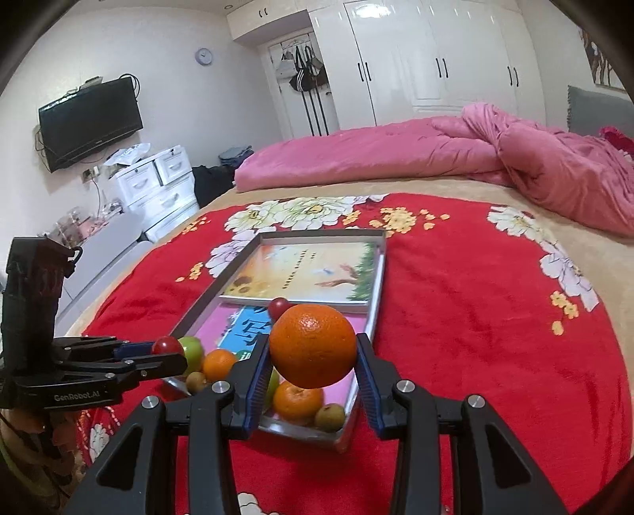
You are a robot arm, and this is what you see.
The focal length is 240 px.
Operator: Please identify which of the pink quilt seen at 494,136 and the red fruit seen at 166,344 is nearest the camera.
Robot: The red fruit, by the look of it.
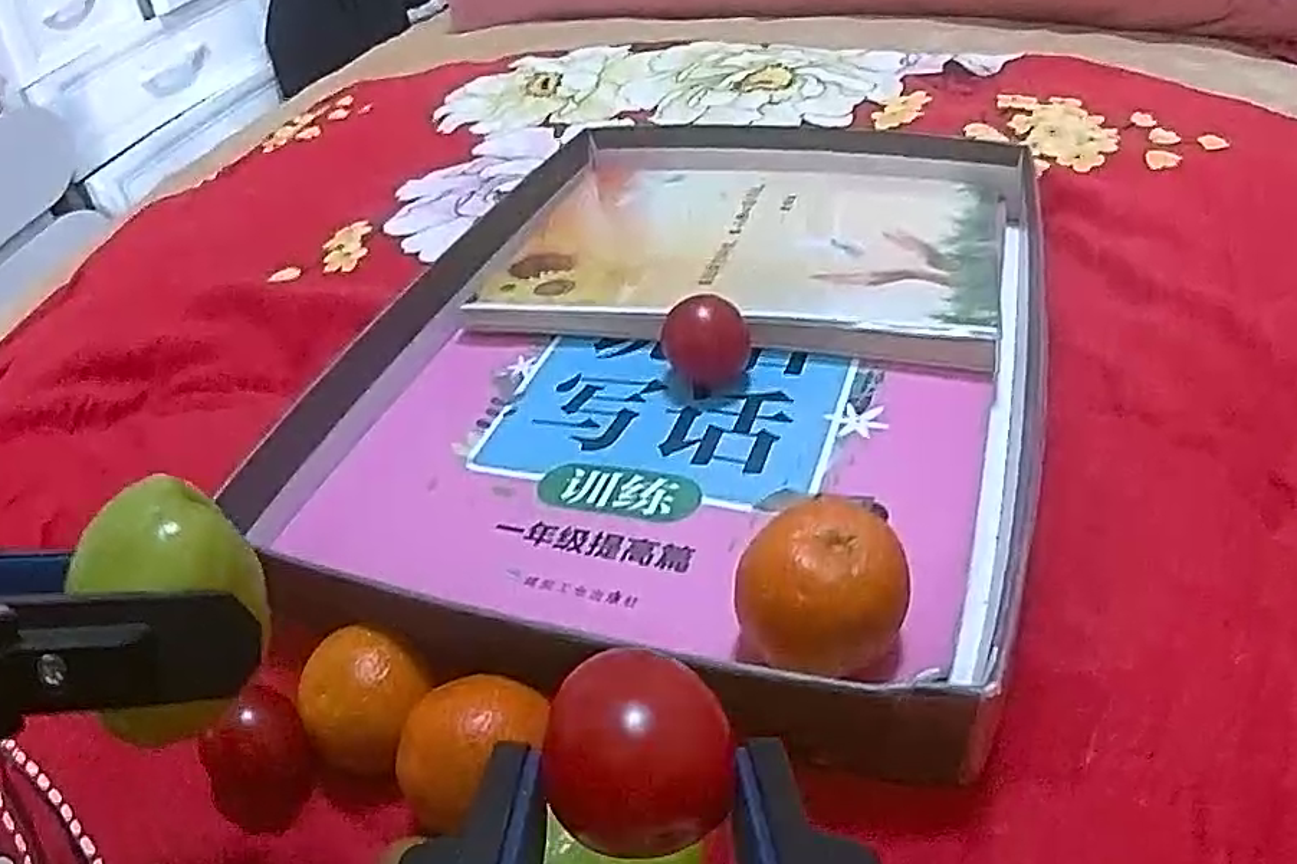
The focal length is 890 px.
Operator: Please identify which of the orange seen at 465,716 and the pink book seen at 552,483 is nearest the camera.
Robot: The orange, by the look of it.
